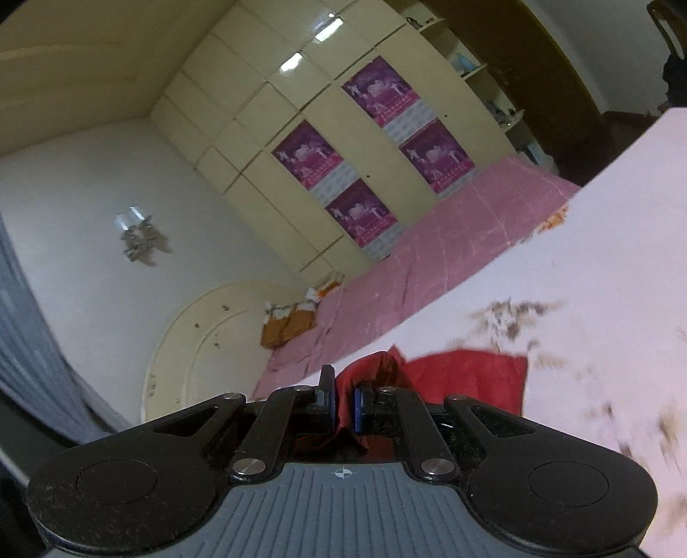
Can the camera see the sheet right now? (Y/N)
Answer: Y
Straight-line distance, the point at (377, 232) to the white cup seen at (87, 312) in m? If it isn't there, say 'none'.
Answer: none
